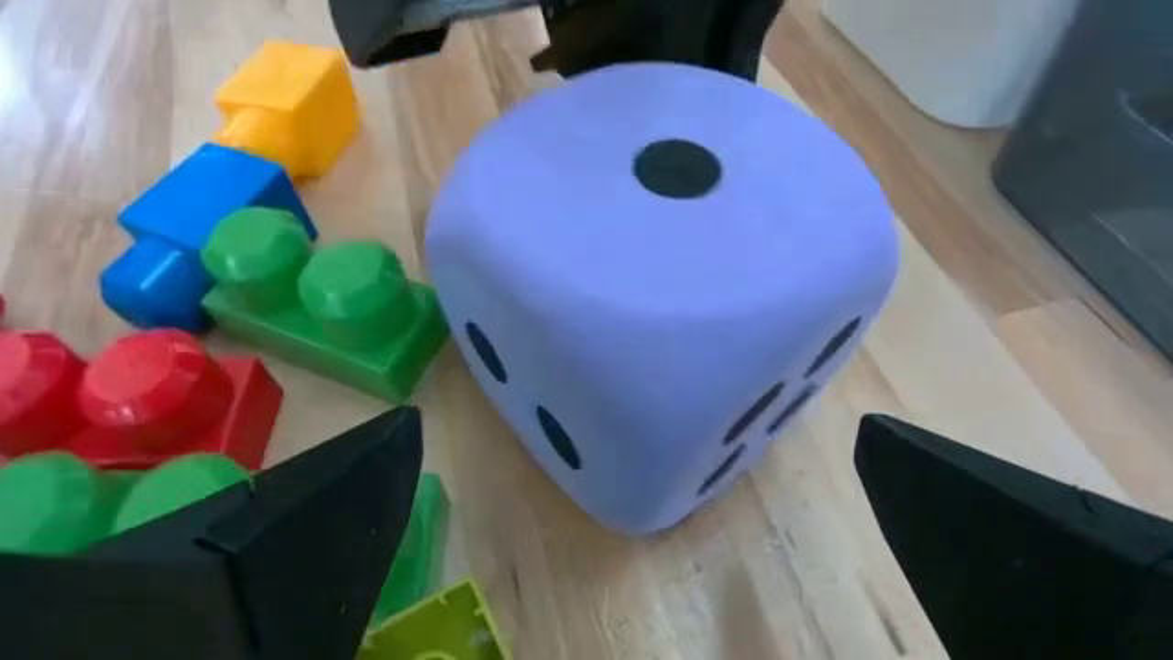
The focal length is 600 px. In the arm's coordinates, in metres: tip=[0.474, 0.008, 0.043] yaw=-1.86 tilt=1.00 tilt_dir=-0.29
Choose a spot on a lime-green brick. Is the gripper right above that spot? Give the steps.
Lime-green brick: pixel (327, 305)
Going straight down, the gripper lands at: (629, 533)
Offset right in the picture ≈ -0.077 m
Offset up in the picture ≈ 0.045 m
Picture right, in the arm's axes = (cos(yaw), sin(yaw)) = (cos(-1.86), sin(-1.86)) = (-0.285, -0.958)
Picture up, in the arm's axes = (-sin(yaw), cos(yaw)) = (0.958, -0.285)
Move = offset right · picture right + offset up · picture up = -0.077 · (-0.285, -0.958) + 0.045 · (0.958, -0.285) = (0.065, 0.061) m
New position = tip + move = (0.474, 0.008) + (0.065, 0.061) = (0.539, 0.069) m
Distance to move = √(0.065² + 0.061²) = 0.089 m
Lined up (within 0.02 m)? 0.089 ≥ 0.02, so no
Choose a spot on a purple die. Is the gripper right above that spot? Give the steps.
Purple die: pixel (662, 246)
Going straight down, the gripper lands at: (629, 533)
Offset right in the picture ≈ 0.002 m
Offset up in the picture ≈ 0.022 m
Picture right, in the arm's axes = (cos(yaw), sin(yaw)) = (cos(-1.86), sin(-1.86)) = (-0.285, -0.958)
Picture up, in the arm's axes = (-sin(yaw), cos(yaw)) = (0.958, -0.285)
Move = offset right · picture right + offset up · picture up = 0.002 · (-0.285, -0.958) + 0.022 · (0.958, -0.285) = (0.021, -0.008) m
New position = tip + move = (0.474, 0.008) + (0.021, -0.008) = (0.495, 0.000) m
Distance to move = √(0.021² + (-0.008)²) = 0.022 m
Lined up (within 0.02 m)? 0.022 ≥ 0.02, so no
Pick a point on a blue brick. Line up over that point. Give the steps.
Blue brick: pixel (156, 283)
Going straight down, the gripper lands at: (629, 533)
Offset right in the picture ≈ -0.131 m
Offset up in the picture ≈ 0.058 m
Picture right, in the arm's axes = (cos(yaw), sin(yaw)) = (cos(-1.86), sin(-1.86)) = (-0.285, -0.958)
Picture up, in the arm's axes = (-sin(yaw), cos(yaw)) = (0.958, -0.285)
Move = offset right · picture right + offset up · picture up = -0.131 · (-0.285, -0.958) + 0.058 · (0.958, -0.285) = (0.093, 0.109) m
New position = tip + move = (0.474, 0.008) + (0.093, 0.109) = (0.567, 0.117) m
Distance to move = √(0.093² + 0.109²) = 0.143 m
Lined up before moving (within 0.02 m)? 0.143 ≥ 0.02, so no
